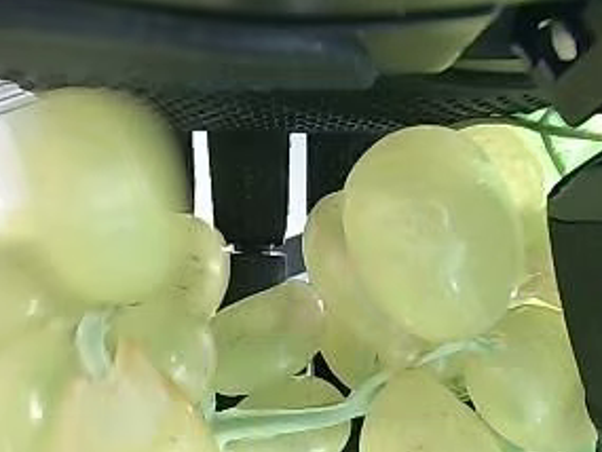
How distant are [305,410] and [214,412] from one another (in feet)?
0.045

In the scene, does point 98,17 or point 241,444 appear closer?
point 98,17

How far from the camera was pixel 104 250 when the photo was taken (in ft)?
0.240

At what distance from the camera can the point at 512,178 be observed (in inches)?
3.18

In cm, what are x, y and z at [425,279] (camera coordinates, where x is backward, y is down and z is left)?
(-7.8, 0.7, -1.5)

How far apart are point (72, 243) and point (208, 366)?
0.023 m

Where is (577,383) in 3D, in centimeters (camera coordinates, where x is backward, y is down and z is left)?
(-8.1, 2.0, -3.6)

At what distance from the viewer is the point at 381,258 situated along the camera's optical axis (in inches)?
3.13

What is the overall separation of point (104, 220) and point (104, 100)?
14 millimetres

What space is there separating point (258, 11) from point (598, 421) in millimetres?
65

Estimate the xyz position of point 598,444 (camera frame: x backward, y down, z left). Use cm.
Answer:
(-8.5, 3.0, -4.0)

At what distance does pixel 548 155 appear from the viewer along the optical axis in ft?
0.284

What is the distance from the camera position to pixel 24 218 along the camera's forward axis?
0.073 m

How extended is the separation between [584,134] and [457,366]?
0.107ft

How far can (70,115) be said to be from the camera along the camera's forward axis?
2.92 inches

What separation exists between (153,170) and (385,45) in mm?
31

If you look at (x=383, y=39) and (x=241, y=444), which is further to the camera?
(x=241, y=444)

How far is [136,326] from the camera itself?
0.078 meters

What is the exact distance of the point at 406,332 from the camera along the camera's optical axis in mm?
85

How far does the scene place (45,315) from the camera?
0.241 ft

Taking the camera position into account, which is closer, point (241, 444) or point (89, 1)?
point (89, 1)
